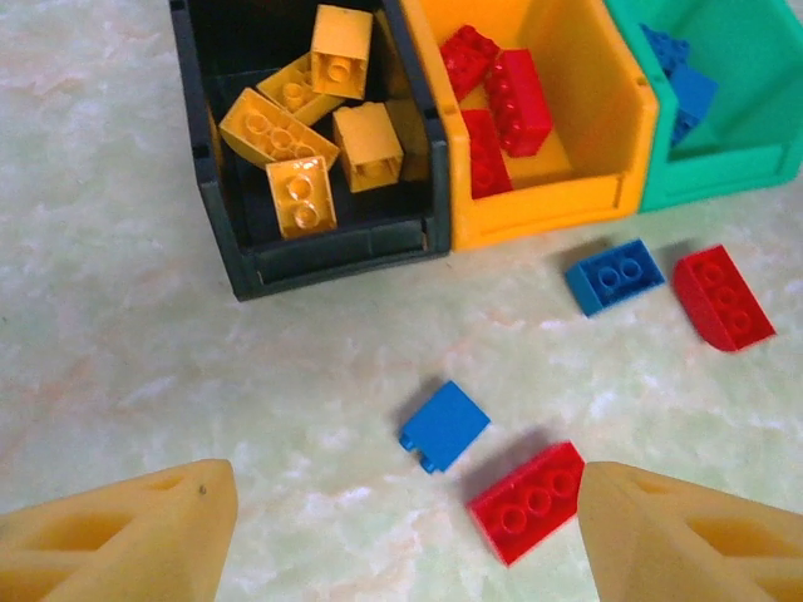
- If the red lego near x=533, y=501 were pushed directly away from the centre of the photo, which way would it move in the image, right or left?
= right
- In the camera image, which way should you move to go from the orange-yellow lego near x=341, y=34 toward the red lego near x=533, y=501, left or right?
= right
